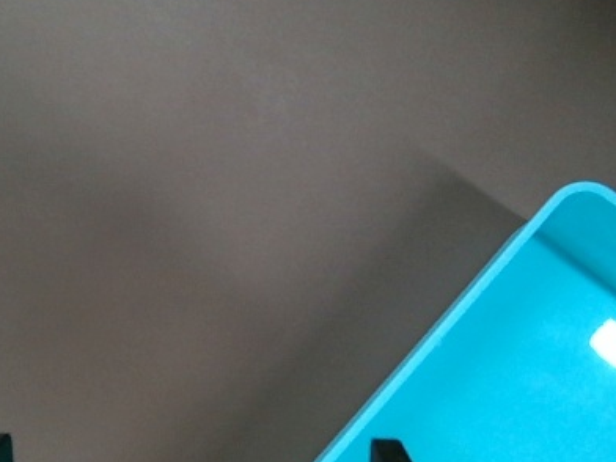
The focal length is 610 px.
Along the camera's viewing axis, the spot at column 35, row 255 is 39.0 cm out.
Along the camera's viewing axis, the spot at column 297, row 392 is 36.6 cm out.
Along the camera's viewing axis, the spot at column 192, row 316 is 37.6 cm out.
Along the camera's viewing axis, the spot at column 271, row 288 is 37.1 cm out.
